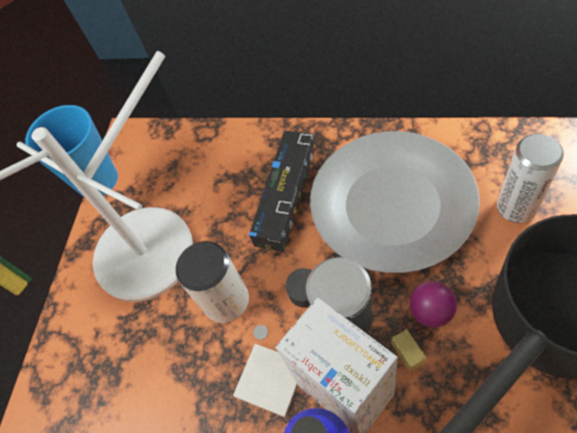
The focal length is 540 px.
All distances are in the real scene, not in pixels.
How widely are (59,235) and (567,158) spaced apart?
1549mm

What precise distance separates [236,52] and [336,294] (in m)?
0.637

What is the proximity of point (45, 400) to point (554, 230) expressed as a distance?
68.7cm

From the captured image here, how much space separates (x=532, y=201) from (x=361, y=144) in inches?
10.04

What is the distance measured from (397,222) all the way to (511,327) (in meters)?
0.212

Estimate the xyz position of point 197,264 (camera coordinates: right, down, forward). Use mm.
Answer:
(-108, 57, 640)

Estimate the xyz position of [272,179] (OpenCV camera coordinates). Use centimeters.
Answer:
(-2.3, -5.3, 78.7)

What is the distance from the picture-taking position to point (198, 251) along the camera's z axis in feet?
2.129

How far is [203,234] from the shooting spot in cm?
80.3

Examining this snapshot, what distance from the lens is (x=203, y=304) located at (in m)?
0.667

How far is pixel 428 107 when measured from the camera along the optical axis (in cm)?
113.6

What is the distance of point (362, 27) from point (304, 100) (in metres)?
0.234

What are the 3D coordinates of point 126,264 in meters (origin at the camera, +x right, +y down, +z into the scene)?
(-0.236, 0.070, 0.781)

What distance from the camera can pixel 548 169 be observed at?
623 millimetres

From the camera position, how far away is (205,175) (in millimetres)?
858

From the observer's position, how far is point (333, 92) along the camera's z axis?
113.1 centimetres

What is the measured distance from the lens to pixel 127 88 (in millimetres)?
2090

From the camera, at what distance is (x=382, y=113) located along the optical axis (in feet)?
3.833
